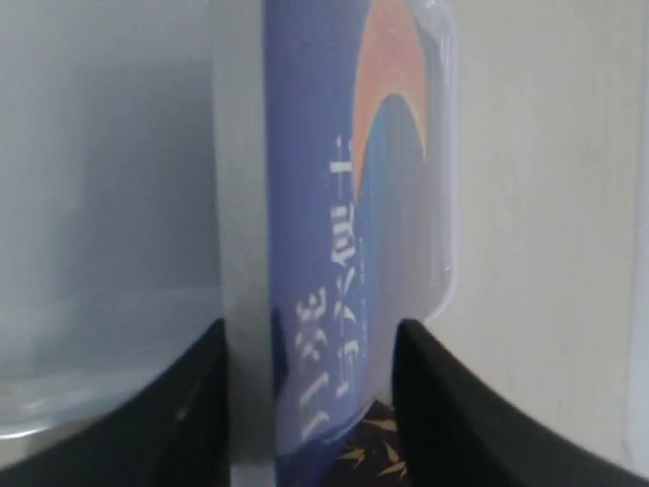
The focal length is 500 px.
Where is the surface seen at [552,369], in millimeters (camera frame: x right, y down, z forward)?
(180, 116, 395)

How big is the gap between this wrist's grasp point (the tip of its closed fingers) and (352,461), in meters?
0.116

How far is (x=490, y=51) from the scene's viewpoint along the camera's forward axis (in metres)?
0.326

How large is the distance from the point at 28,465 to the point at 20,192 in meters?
0.149

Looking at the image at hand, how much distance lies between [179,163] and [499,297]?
0.794 ft

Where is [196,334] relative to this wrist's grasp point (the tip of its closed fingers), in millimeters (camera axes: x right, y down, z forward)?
(-57, 19, 106)

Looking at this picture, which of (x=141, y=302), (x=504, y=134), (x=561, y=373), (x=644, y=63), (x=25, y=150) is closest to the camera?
(x=25, y=150)

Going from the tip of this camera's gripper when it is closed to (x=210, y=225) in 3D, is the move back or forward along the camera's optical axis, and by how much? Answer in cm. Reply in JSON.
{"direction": "forward", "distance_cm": 10.6}

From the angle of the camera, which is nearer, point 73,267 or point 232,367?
point 232,367

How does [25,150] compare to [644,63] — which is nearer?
[25,150]

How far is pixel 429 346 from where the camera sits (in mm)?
102

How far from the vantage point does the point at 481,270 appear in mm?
339

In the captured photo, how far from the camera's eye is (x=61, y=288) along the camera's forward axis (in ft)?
0.637

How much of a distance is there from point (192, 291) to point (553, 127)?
0.947ft

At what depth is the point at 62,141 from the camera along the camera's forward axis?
0.629 ft

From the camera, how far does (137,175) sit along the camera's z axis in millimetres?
208

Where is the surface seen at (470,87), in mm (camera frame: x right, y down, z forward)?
(93, -85, 319)

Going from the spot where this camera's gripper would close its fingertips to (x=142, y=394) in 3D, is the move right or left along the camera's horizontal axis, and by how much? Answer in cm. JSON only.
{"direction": "left", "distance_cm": 2.9}

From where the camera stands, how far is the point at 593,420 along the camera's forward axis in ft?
1.445

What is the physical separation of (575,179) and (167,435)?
0.393 metres

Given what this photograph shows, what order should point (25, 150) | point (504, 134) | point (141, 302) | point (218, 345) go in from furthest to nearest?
1. point (504, 134)
2. point (141, 302)
3. point (25, 150)
4. point (218, 345)

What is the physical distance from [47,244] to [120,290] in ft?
0.108

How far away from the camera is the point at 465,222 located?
1.072 ft

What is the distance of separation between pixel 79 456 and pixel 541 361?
386mm

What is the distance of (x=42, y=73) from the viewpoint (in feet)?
0.613

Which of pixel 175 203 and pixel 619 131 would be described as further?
pixel 619 131

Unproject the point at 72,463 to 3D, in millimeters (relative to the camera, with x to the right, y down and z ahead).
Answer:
(-31, 30, 62)
